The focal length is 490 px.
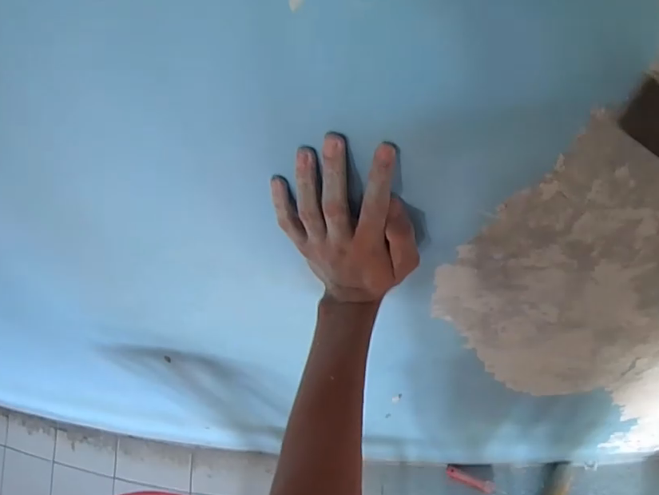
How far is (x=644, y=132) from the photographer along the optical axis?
23.8 cm

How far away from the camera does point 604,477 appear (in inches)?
45.02

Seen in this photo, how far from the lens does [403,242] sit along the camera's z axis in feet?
1.20

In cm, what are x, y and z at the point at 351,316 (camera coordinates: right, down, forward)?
(1.8, 5.6, 40.2)

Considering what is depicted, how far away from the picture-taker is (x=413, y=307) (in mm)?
505

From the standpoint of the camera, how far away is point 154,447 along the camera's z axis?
59.06 inches

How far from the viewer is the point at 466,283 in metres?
0.45

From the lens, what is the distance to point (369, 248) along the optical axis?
36.5 cm

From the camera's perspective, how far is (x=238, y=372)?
30.89 inches

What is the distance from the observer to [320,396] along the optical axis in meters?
0.37
